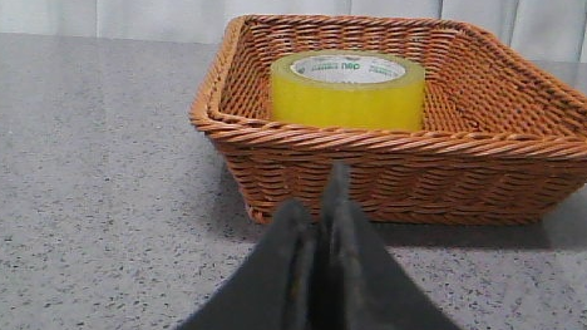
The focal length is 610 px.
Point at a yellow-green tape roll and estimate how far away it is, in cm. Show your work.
Pixel: (327, 88)
Opposite edges: (271, 85), (423, 92)
Apparent size = sqrt((423 - 271)**2 + (92 - 85)**2) = 152 px
Physical size ~ 10.3 cm
Depth = focal length * physical size / apparent size = 610 * 10.3 / 152 = 41.3 cm
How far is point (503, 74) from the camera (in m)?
0.484
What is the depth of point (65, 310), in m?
0.267
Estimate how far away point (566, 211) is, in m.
0.385
